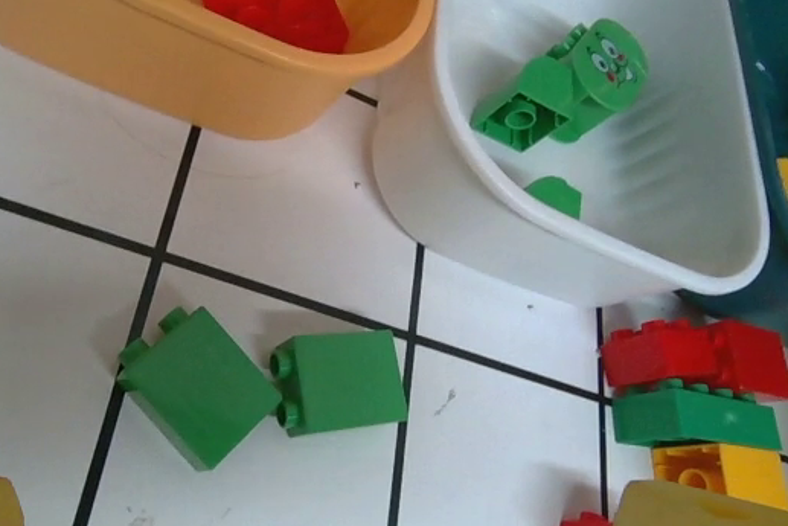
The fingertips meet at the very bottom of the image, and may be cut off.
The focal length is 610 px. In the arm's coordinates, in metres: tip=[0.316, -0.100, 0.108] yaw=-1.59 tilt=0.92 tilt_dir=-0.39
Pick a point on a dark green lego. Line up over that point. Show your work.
Dark green lego: at (192, 381)
Where the gripper would land: (170, 517)
Gap right in the image: about -0.001 m
Gap up in the image: about 0.037 m
Image right, in the arm's axes = (cos(yaw), sin(yaw)) = (cos(-1.59), sin(-1.59)) = (-0.019, -1.000)
Image up, in the arm's axes = (-sin(yaw), cos(yaw)) = (1.000, -0.019)
Move = gap right * image right + gap up * image up = -0.001 * (-0.019, -1.000) + 0.037 * (1.000, -0.019) = (0.037, 0.000) m
Goal = tip + move = (0.316, -0.100) + (0.037, 0.000) = (0.353, -0.100) m
Distance to move = sqrt(0.037^2 + 0.000^2) = 0.037 m
Lined up already (within 0.02 m)? 0.037 >= 0.02, so no
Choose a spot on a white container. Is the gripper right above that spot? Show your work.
White container: at (666, 176)
Where the gripper would land: (170, 517)
Gap right in the image: about 0.215 m
Gap up in the image: about 0.153 m
Image right, in the arm's axes = (cos(yaw), sin(yaw)) = (cos(-1.59), sin(-1.59)) = (-0.019, -1.000)
Image up, in the arm's axes = (-sin(yaw), cos(yaw)) = (1.000, -0.019)
Move = gap right * image right + gap up * image up = 0.215 * (-0.019, -1.000) + 0.153 * (1.000, -0.019) = (0.149, -0.218) m
Goal = tip + move = (0.316, -0.100) + (0.149, -0.218) = (0.465, -0.318) m
Distance to move = sqrt(0.149^2 + (-0.218)^2) = 0.264 m
Lined up (within 0.02 m)? 0.264 >= 0.02, so no
